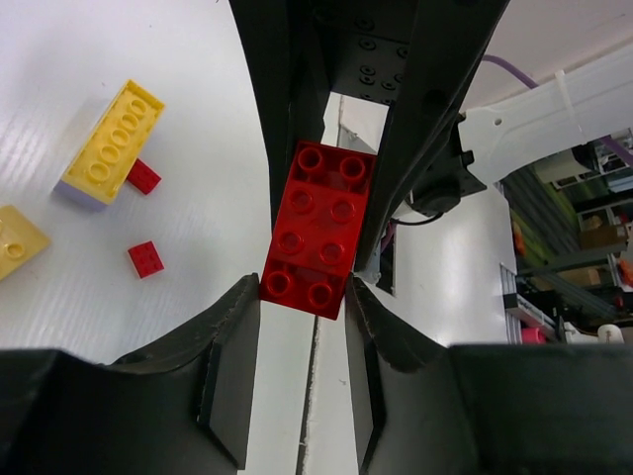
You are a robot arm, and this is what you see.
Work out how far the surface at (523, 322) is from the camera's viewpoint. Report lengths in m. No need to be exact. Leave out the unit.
0.83
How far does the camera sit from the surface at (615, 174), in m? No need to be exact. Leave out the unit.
4.79
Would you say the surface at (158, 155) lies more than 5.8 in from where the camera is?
Yes
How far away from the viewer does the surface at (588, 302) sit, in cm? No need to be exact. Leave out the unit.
246
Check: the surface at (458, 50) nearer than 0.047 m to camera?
No
